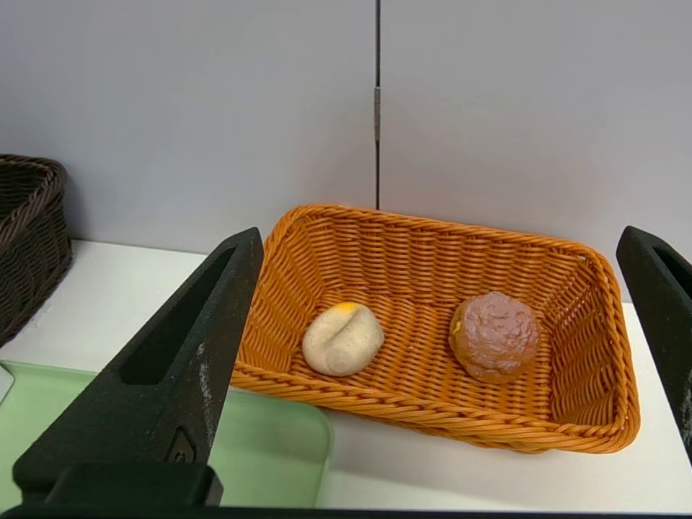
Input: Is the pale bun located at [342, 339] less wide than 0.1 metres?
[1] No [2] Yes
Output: [2]
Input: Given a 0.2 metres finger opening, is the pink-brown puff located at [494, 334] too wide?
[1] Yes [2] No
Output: [2]
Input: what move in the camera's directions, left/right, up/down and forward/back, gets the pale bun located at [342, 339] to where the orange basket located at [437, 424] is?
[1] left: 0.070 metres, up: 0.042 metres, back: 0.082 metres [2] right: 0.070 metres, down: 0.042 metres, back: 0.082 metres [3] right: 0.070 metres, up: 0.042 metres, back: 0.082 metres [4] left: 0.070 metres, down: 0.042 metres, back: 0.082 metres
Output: [2]
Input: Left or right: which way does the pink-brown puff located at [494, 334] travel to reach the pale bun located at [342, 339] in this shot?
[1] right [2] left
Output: [2]
